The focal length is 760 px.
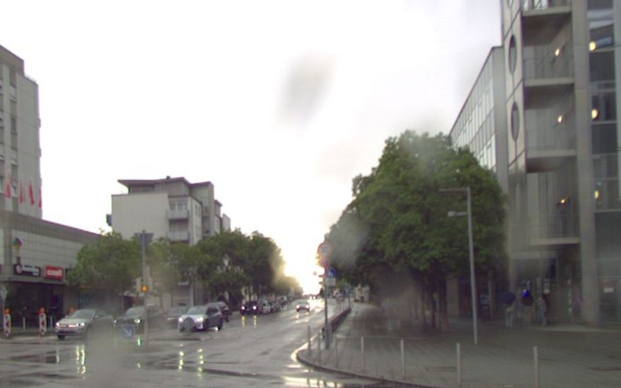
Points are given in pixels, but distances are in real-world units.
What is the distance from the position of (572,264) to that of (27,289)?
40369mm

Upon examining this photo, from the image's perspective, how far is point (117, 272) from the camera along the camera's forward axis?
55.8m

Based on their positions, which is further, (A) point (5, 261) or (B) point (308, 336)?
(A) point (5, 261)

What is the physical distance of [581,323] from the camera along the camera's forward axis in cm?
3858

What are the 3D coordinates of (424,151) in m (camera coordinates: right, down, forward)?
(5.97, -2.11, 41.22)

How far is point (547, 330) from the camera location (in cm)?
3817

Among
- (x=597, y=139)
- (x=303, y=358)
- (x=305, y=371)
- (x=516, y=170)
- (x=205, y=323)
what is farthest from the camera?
(x=205, y=323)

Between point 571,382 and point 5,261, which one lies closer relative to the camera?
point 571,382

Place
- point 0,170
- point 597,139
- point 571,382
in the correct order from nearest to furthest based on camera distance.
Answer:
point 571,382, point 597,139, point 0,170

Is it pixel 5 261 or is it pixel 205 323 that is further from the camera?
pixel 5 261

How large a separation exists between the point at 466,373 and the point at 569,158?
2278 cm

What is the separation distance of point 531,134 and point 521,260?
24.5 ft

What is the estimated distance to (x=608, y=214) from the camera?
3873 centimetres

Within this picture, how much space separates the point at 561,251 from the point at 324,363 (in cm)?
2266

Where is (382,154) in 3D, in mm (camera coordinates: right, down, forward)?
(3918, -2022, 43299)

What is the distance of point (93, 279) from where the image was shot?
56.9 meters

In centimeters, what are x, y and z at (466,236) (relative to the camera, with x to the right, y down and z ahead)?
(736, 202, 3679)

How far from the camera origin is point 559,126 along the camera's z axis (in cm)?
4255

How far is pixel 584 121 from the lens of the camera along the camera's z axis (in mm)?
39420

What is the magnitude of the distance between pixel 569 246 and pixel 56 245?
37400 mm

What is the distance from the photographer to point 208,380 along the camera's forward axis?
732 inches

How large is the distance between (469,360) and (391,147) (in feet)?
63.3

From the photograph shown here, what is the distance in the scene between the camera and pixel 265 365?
78.5 feet
